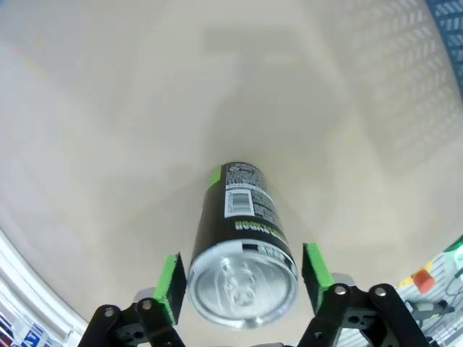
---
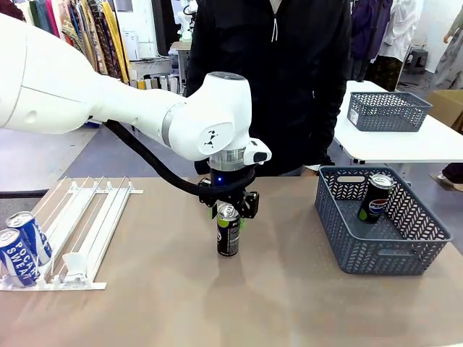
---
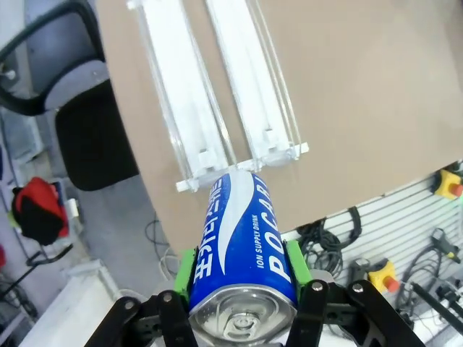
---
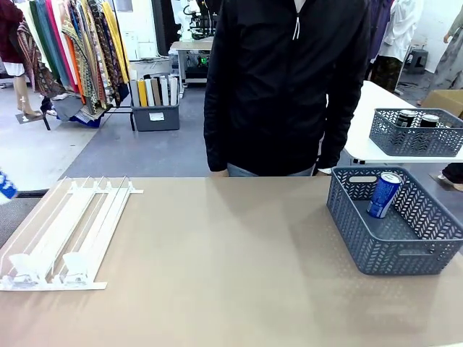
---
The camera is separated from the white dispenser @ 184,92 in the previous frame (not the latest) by 426 millimeters.
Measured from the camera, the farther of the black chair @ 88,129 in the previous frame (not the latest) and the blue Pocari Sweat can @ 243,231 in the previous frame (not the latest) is the black chair.
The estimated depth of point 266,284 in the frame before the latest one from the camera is 102 millimeters.
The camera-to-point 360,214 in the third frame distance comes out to 665 millimeters.
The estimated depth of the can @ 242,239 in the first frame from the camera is 117 millimeters.
